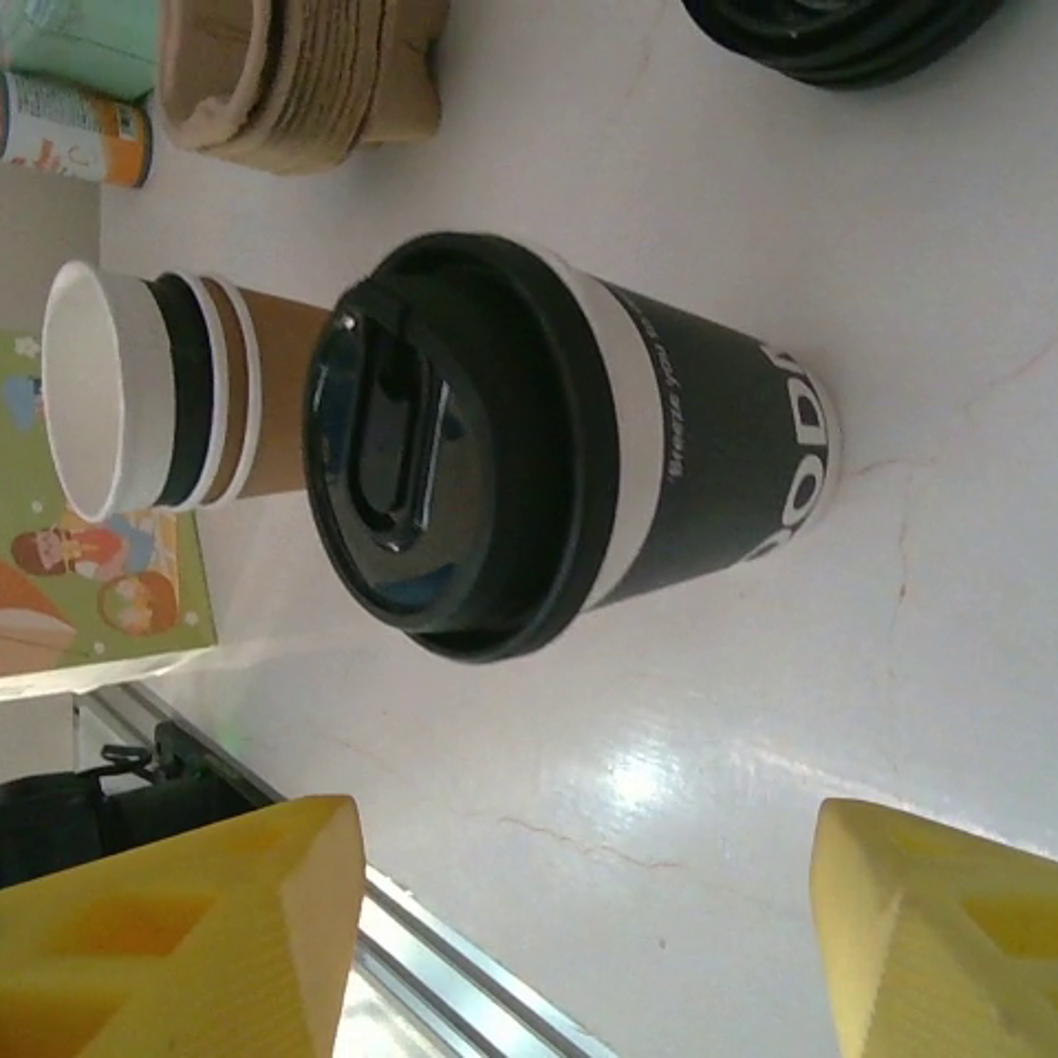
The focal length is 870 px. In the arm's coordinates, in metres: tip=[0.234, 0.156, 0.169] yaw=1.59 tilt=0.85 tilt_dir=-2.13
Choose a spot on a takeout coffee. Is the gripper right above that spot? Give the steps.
Takeout coffee: pixel (538, 450)
Going straight down, the gripper lands at: (1040, 647)
Gap right in the image ≈ -0.046 m
Gap up in the image ≈ 0.044 m
Image right, in the arm's axes = (cos(yaw), sin(yaw)) = (cos(1.59), sin(1.59)) = (-0.019, 1.000)
Image up, in the arm's axes = (-sin(yaw), cos(yaw)) = (-1.000, -0.019)
Move = gap right · image right + gap up · image up = -0.046 · (-0.019, 1.000) + 0.044 · (-1.000, -0.019) = (-0.043, -0.047) m
New position = tip + move = (0.234, 0.156) + (-0.043, -0.047) = (0.191, 0.109) m
Distance to move = √((-0.043)² + (-0.047)²) = 0.064 m
Lined up (within 0.02 m)? 0.064 ≥ 0.02, so no
